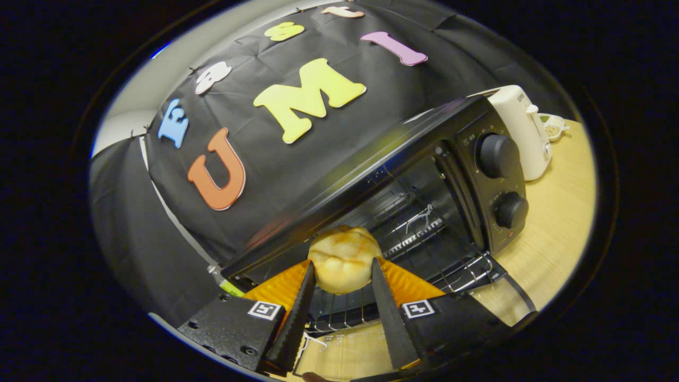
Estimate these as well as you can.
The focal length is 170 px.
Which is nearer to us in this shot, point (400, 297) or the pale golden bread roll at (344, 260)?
Point (400, 297), it seems.

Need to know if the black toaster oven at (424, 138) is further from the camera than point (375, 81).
nope

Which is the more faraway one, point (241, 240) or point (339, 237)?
Point (241, 240), I'd say.

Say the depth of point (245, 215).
The camera is 54.7 cm from point (245, 215).

